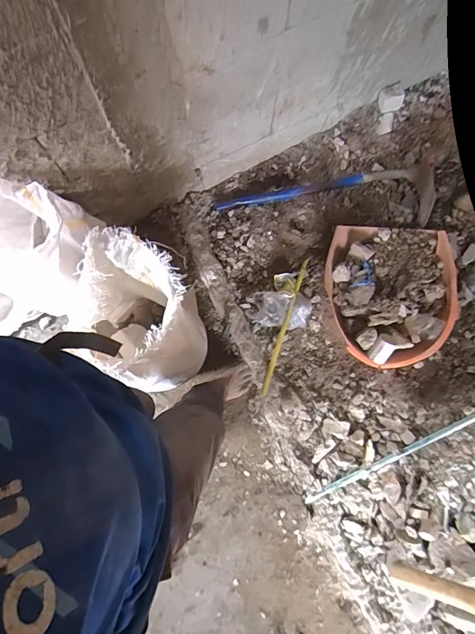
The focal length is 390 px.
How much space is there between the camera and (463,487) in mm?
1177

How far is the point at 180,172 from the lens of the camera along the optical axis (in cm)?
114.2

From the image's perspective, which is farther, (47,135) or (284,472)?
(284,472)

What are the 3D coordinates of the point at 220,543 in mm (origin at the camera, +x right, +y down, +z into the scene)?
(-50, 679, 1163)

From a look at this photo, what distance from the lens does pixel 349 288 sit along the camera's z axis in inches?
46.00

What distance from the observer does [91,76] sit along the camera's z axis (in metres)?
0.712

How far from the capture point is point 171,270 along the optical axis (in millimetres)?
797

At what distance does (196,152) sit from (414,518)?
126.3cm

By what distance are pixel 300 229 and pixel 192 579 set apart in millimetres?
1138

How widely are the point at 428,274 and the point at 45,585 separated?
115.9cm

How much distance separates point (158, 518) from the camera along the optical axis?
1.257 ft

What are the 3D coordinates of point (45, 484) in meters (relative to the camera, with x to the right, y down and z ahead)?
(-0.116, 0.101, 0.235)

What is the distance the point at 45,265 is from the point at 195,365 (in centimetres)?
46.1

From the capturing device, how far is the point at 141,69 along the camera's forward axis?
0.748 m

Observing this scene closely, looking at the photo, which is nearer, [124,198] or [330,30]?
[330,30]

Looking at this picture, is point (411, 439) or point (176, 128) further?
point (411, 439)

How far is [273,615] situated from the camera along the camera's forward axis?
3.695ft

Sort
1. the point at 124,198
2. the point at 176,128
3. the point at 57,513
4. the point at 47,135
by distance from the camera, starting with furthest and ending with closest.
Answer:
1. the point at 124,198
2. the point at 176,128
3. the point at 47,135
4. the point at 57,513

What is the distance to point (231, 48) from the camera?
0.798 meters

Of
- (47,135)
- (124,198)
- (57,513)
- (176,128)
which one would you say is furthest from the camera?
(124,198)

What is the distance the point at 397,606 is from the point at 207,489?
2.088ft

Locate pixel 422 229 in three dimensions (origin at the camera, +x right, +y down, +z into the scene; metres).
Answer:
(0.548, -0.259, 1.150)

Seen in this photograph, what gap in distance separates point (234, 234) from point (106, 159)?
0.490 metres
